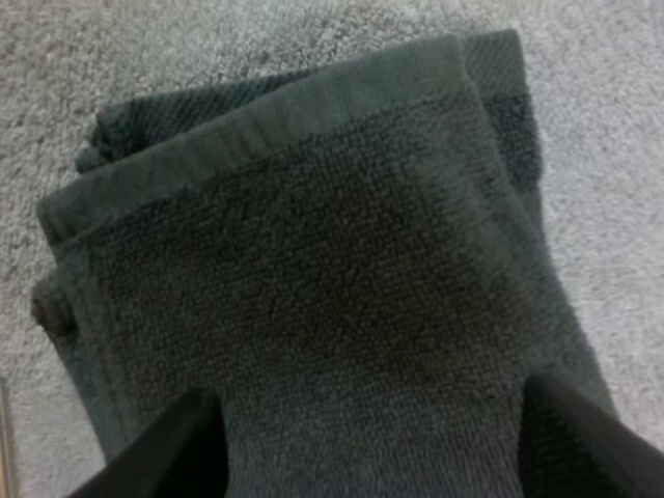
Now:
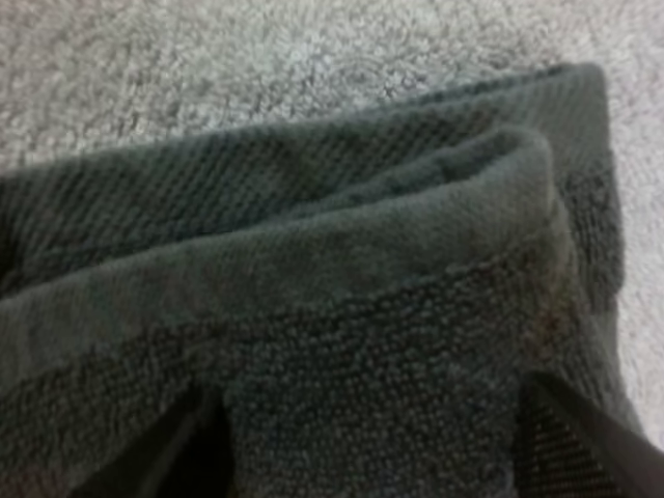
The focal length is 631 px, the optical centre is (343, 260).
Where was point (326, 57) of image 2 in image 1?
[344, 37]
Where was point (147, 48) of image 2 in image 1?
[229, 31]
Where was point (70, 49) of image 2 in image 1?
[180, 32]
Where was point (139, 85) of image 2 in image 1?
[223, 56]
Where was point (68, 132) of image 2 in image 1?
[176, 86]
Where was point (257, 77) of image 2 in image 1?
[299, 50]
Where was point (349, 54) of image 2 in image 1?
[359, 35]
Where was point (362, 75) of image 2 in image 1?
[368, 48]
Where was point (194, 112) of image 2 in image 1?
[258, 73]
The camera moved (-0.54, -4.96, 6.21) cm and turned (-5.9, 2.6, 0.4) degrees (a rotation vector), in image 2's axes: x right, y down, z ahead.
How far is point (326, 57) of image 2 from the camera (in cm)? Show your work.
Same point in image 1: (344, 37)
Lens distortion: small
With the camera's turn undone = (344, 37) rotated by (5.9, -2.6, -0.4) degrees = (313, -39)
Shift in y = -39 - 57 = -96 px
Pixels from centre = -39 - 260 = -299 px
Depth = (focal length * move down - pixels from centre * move ahead) / shift = (631 * (-4.96) - (-299) * 6.21) / (-96) = (-3129.76 - (-1856.79)) / (-96) = -1272.97 / (-96) = 13.3 cm
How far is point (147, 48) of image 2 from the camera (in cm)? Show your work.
Same point in image 1: (229, 31)
Lens distortion: small
With the camera's turn undone = (229, 31) rotated by (5.9, -2.6, -0.4) degrees = (191, -47)
Shift in y = -47 - 48 = -95 px
Pixels from centre = -47 - 260 = -307 px
Depth = (focal length * move down - pixels from centre * move ahead) / shift = (631 * (-4.96) - (-307) * 6.21) / (-95) = (-3129.76 - (-1906.47)) / (-95) = -1223.29 / (-95) = 12.9 cm
